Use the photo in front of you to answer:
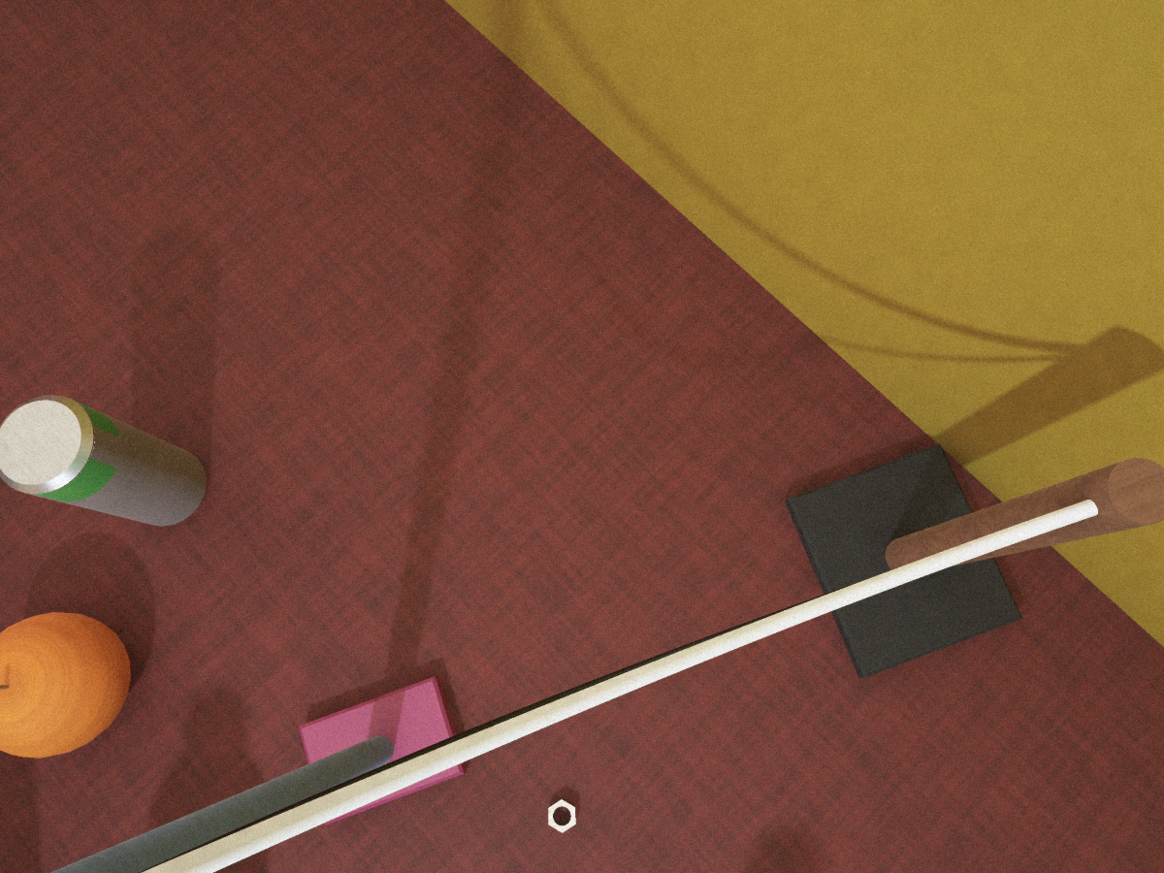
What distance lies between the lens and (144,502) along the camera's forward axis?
1.625 ft

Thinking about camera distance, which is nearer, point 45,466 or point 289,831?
point 289,831

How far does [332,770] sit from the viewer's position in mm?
393

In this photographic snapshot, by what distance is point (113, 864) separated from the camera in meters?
0.22

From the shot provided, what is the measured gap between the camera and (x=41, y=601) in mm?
543

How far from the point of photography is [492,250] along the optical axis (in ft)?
1.95

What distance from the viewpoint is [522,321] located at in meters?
0.58

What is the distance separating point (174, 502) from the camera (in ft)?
1.71

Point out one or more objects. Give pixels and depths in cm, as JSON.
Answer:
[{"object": "nut", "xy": [555, 823], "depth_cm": 49.4}]

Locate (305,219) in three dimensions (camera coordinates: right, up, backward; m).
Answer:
(-0.202, 0.158, -0.603)

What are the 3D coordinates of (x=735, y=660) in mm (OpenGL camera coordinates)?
(97, -141, -521)

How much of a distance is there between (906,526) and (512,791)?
0.29 m

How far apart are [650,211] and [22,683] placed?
1.593ft

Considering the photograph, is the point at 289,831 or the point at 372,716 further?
the point at 372,716

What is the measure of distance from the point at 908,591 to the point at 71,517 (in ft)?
1.80

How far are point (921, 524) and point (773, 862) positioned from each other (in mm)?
224

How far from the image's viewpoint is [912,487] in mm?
529

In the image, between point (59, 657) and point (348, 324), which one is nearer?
point (59, 657)
